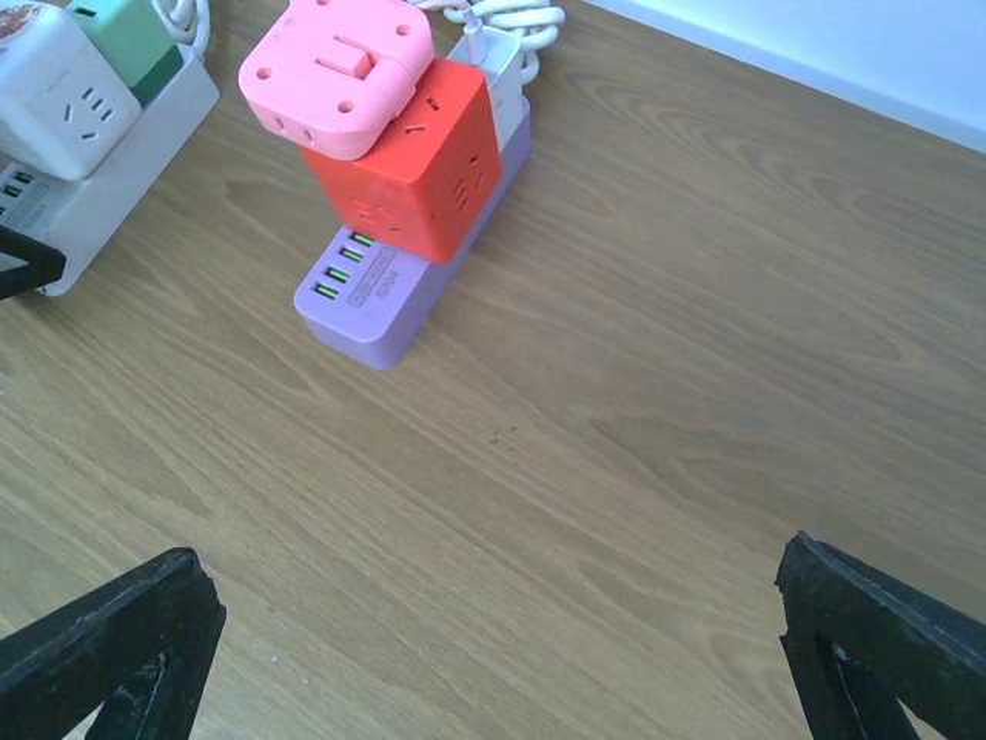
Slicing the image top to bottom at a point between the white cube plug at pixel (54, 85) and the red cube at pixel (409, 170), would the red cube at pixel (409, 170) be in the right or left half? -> right
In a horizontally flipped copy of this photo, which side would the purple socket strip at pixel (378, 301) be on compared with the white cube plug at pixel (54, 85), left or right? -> left
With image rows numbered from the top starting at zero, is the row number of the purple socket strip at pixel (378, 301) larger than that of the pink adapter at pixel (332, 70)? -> yes
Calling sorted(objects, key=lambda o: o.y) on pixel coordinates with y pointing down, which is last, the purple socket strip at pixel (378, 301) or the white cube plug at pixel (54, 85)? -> the purple socket strip
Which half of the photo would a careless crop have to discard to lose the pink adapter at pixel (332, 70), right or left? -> left
